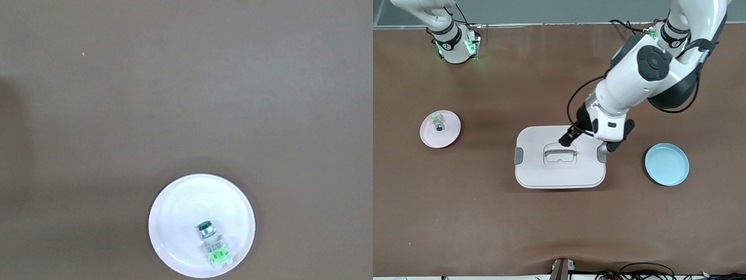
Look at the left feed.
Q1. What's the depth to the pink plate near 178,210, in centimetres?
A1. ~67.0 cm.

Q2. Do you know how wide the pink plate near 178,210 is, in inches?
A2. ~7.3 in.

